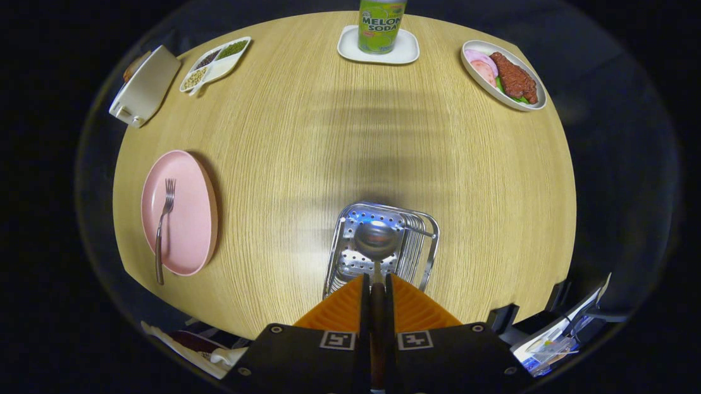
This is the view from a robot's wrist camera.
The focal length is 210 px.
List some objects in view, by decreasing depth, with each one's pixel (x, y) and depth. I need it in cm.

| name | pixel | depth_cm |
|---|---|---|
| white divided dish | [406, 50] | 26.5 |
| brown meat | [516, 83] | 25.8 |

